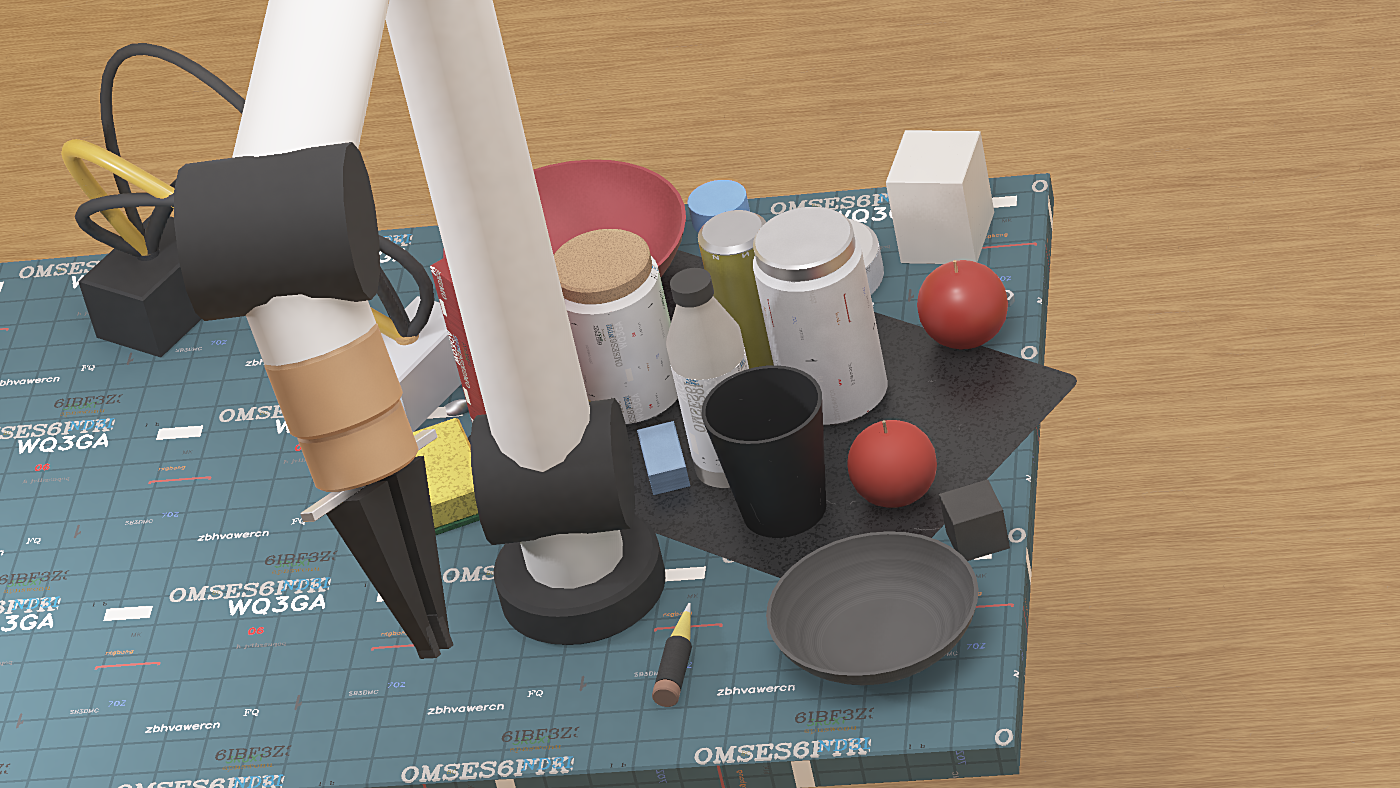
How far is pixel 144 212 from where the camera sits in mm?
4999

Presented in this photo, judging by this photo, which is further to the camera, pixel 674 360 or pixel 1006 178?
pixel 1006 178

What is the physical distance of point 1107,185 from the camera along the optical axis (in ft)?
15.510

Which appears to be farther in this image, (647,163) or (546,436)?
(647,163)

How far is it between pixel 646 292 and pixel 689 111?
5.149ft

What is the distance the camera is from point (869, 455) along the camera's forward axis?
10.868 feet

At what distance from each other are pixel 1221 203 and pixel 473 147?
1748mm

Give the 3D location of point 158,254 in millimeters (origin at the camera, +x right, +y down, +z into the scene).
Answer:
(-430, -111, 3654)

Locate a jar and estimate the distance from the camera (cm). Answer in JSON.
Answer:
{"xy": [618, 321], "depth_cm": 340.9}

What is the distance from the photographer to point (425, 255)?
3694 mm

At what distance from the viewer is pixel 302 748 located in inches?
128.21

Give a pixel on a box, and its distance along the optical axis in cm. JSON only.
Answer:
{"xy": [940, 196], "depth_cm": 352.0}

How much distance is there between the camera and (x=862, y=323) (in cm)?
338.7

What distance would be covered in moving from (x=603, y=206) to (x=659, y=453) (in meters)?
0.324

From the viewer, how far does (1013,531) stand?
330.3 centimetres

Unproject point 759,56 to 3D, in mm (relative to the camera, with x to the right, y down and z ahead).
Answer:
(65, -369, 5023)

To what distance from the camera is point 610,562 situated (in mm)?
3288

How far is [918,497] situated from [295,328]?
77.6 centimetres

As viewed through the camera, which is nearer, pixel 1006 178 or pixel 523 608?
pixel 523 608
